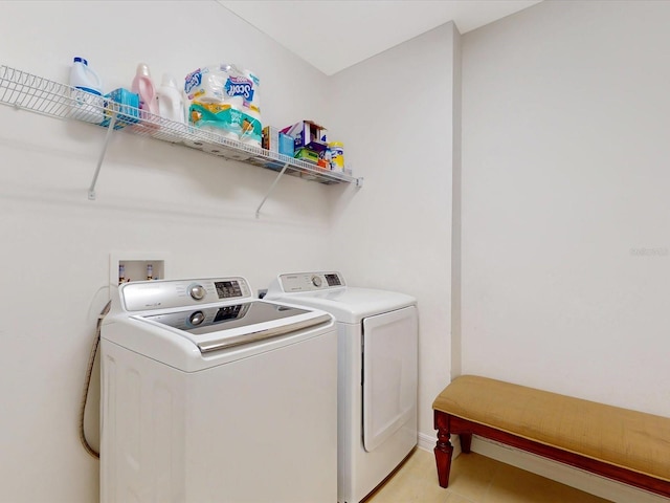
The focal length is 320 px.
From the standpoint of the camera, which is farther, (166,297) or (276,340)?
(166,297)

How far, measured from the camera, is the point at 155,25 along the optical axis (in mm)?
1499

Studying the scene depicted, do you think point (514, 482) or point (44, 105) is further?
point (514, 482)

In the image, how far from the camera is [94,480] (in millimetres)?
1289

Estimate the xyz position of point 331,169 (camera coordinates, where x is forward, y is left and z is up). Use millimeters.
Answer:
(2117, 24, 538)

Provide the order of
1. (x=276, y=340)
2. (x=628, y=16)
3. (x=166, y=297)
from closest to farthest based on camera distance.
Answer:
(x=276, y=340) → (x=166, y=297) → (x=628, y=16)

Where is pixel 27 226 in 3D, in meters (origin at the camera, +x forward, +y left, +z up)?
(1.16, 1.10, 0.09)

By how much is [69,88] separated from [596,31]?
2.32 m

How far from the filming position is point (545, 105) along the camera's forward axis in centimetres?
175

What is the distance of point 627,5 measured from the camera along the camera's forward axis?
5.08 feet

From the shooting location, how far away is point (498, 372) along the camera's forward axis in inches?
73.3

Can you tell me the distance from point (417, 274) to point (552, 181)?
0.87 m

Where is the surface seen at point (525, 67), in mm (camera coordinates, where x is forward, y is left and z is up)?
(1817, -1068, 1033)

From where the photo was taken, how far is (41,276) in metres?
1.18

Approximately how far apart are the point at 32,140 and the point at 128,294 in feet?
2.12

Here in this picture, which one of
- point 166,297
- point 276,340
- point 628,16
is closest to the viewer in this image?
point 276,340

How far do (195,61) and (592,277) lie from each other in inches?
89.7

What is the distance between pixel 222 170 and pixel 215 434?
4.33ft

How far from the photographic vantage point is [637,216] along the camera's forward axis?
1516 mm

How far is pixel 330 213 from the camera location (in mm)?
2480

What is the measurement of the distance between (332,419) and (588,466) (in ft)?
3.33

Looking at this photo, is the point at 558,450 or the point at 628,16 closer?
the point at 558,450

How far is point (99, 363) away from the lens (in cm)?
130
